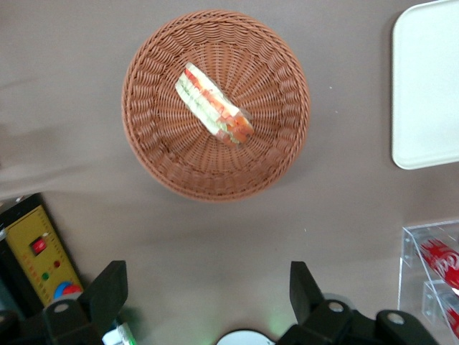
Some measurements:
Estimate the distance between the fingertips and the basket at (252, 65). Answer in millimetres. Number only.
369
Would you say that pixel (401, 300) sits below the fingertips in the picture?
yes
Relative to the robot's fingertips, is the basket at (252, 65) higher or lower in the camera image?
higher
